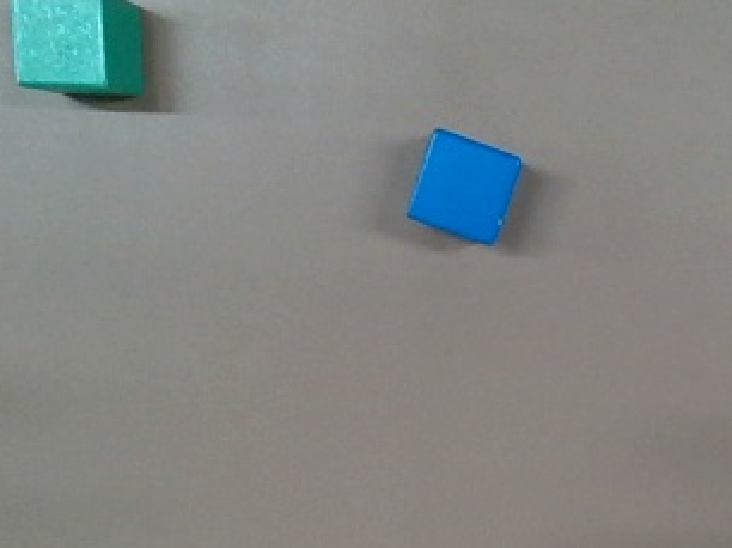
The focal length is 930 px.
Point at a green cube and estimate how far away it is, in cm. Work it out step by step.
Location: (75, 32)
Edges: (13, 41), (142, 41)
Apparent span = 142 − 13 = 129 px
Real span ≈ 6.5 cm
Depth = focal length × real span ÷ apparent span = 930 × 6.5 ÷ 129 = 46.9 cm
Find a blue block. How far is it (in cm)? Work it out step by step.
Location: (467, 180)
Edges: (450, 233), (480, 142)
Apparent span = √((480 − 450)² + (233 − 142)²) = 96 px
Real span ≈ 5.0 cm
Depth = focal length × real span ÷ apparent span = 930 × 5.0 ÷ 96 = 48.4 cm
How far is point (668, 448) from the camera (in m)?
0.578
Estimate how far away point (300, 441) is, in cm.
58.1
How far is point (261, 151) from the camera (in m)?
0.539
